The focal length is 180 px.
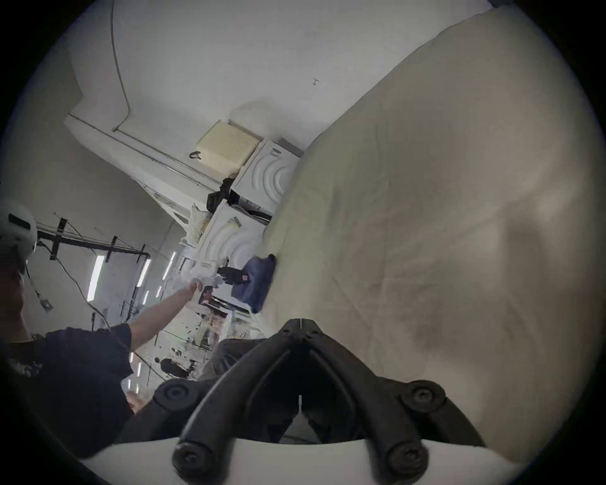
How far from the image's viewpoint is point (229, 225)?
1.074m

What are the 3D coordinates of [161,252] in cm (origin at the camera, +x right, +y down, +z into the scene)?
(-536.1, 37.5, 540.4)

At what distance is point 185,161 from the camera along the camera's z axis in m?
1.723

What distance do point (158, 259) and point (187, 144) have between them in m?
5.657

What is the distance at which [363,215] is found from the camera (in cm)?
26.0

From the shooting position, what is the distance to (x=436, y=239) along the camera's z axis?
0.137m

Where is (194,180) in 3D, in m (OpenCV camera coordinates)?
(-1.260, -0.724, 1.762)

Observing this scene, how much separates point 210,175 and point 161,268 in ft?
18.743

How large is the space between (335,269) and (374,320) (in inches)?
4.47

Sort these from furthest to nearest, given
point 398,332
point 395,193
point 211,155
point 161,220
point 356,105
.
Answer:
point 161,220 → point 211,155 → point 356,105 → point 395,193 → point 398,332

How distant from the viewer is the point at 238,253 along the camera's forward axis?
42.39 inches

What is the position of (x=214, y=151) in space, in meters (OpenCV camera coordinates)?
(-0.716, -0.739, 1.218)

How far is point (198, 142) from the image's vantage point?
1.174 m

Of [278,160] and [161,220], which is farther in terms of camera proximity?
[161,220]

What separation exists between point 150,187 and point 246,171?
2169 millimetres

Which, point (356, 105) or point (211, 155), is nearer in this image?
point (356, 105)

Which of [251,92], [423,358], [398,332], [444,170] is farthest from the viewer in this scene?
[251,92]

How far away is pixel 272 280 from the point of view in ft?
1.701

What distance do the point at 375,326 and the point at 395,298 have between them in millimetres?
34

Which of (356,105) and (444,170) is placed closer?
(444,170)

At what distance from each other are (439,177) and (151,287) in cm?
771.1

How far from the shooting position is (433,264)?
0.131 meters

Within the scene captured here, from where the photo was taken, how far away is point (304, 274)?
0.348 m
